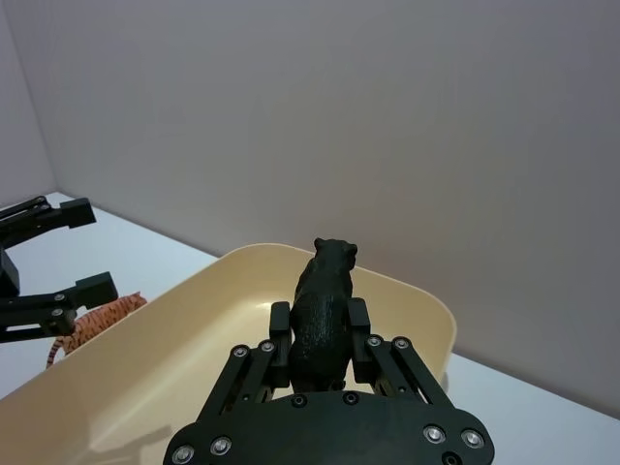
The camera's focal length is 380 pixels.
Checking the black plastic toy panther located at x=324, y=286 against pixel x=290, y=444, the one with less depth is pixel x=290, y=444.
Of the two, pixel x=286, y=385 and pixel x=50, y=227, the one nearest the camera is pixel x=286, y=385.
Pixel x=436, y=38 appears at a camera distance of 28.4 cm.
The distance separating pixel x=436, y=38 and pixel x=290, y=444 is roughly 29.0 cm.
